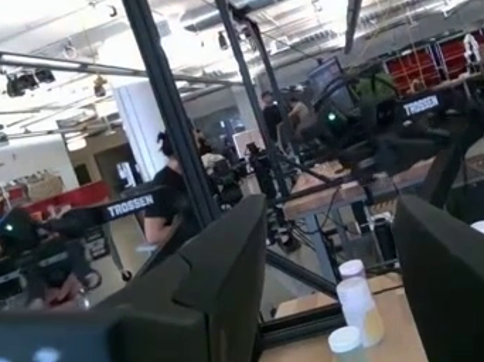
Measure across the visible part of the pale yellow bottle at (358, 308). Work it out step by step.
Actual size ≈ 6.5 cm
Edge pixels: (347, 278), (373, 344)
Size in the image = sqrt((373 - 347)^2 + (344 - 278)^2) = 71 px
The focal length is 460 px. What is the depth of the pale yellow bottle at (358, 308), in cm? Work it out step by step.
Distance from the camera = focal length * actual size / size in the image = 460 * 6.5 / 71 = 42.1 cm
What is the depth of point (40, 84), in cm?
428.4
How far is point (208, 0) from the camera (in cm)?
449.0
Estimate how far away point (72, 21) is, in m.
3.694
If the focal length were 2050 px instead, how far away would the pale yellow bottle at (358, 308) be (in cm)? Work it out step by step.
Distance from the camera = focal length * actual size / size in the image = 2050 * 6.5 / 71 = 187.7 cm
